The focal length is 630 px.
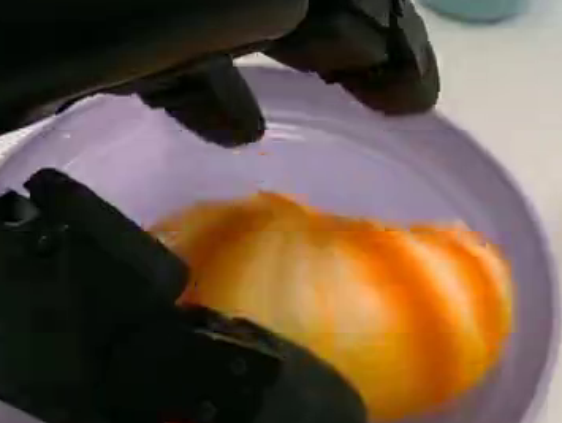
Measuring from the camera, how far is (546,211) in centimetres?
24.7

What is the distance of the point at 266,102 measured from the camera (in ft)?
0.869

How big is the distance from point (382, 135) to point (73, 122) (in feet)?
0.406

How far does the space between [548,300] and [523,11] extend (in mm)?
221

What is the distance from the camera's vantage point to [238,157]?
0.847 ft

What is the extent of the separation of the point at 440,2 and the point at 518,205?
168mm

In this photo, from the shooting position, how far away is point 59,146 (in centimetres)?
24.6

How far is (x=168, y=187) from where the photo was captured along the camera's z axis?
0.247m

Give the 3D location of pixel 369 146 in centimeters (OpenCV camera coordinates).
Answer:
(3.7, -2.7, 25.7)

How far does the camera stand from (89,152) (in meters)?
0.250

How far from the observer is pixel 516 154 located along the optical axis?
0.885 ft

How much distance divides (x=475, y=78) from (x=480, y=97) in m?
0.015

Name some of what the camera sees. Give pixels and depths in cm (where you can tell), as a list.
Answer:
- bread (356, 293)
- plate (325, 157): 25.7 cm

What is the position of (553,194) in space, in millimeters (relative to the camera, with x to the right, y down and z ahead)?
(114, -7, 254)

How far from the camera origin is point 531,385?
0.173 metres
